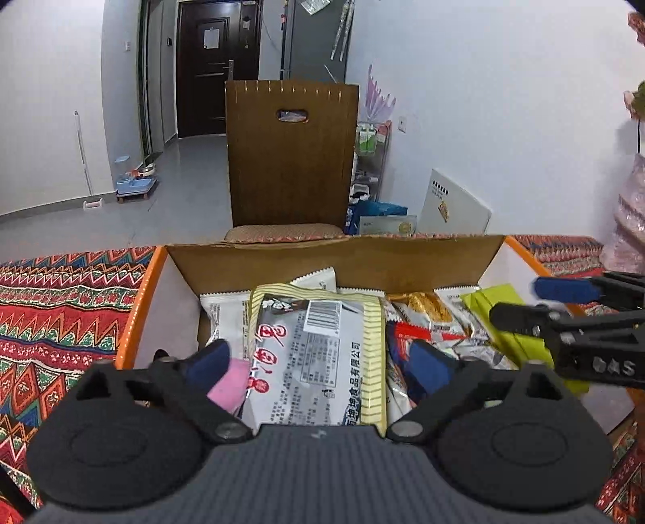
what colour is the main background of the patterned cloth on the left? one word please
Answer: red
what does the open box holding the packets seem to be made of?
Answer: cardboard
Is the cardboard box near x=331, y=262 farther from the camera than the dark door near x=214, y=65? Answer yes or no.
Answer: no
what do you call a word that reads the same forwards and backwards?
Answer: a palindrome
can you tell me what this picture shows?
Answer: a black gripper is reaching over an open box full of packaged snacks on a patterned cloth, with a hallway and a door in the background.
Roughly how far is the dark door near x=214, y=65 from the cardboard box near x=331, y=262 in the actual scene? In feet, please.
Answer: Close to 14.4 feet.
